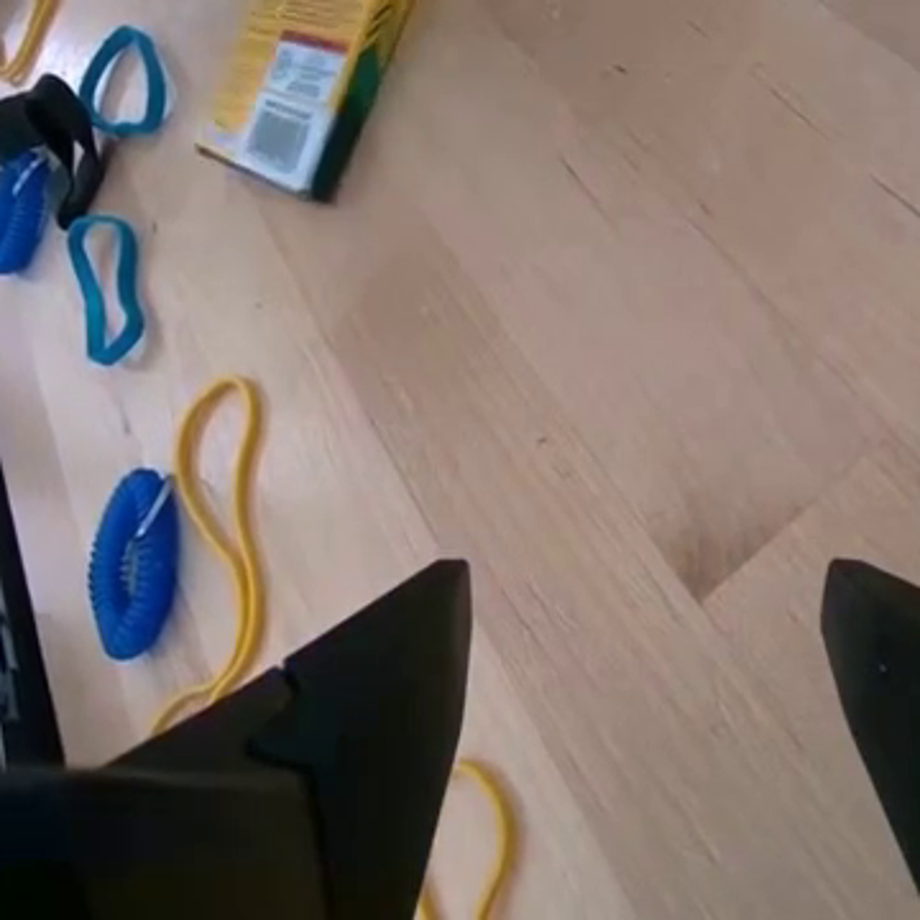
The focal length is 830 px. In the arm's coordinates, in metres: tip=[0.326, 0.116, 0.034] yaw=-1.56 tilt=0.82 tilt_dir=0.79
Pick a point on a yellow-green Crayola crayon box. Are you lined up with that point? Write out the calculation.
Yellow-green Crayola crayon box: at (313, 52)
Where the gripper would land if lowered vertically: (804, 602)
Offset right in the picture ≈ -0.138 m
Offset up in the picture ≈ 0.162 m
Picture right, in the arm's axes = (cos(yaw), sin(yaw)) = (cos(-1.56), sin(-1.56)) = (0.011, -1.000)
Picture up, in the arm's axes = (-sin(yaw), cos(yaw)) = (1.000, 0.011)
Move = offset right × picture right + offset up × picture up = -0.138 × (0.011, -1.000) + 0.162 × (1.000, 0.011) = (0.160, 0.140) m
Target = tip + move = (0.326, 0.116) + (0.160, 0.140) = (0.486, 0.256) m
Distance to move = √(0.160² + 0.140²) = 0.213 m
Lined up (within 0.02 m)? 0.213 ≥ 0.02, so no
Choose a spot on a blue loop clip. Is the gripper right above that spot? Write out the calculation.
Blue loop clip: at (126, 39)
Where the gripper would land if lowered vertically: (804, 602)
Offset right in the picture ≈ -0.280 m
Offset up in the picture ≈ 0.233 m
Picture right, in the arm's axes = (cos(yaw), sin(yaw)) = (cos(-1.56), sin(-1.56)) = (0.011, -1.000)
Picture up, in the arm's axes = (-sin(yaw), cos(yaw)) = (1.000, 0.011)
Move = offset right × picture right + offset up × picture up = -0.280 × (0.011, -1.000) + 0.233 × (1.000, 0.011) = (0.230, 0.283) m
Target = tip + move = (0.326, 0.116) + (0.230, 0.283) = (0.556, 0.399) m
Distance to move = √(0.230² + 0.283²) = 0.365 m
Lined up (within 0.02 m)? 0.365 ≥ 0.02, so no
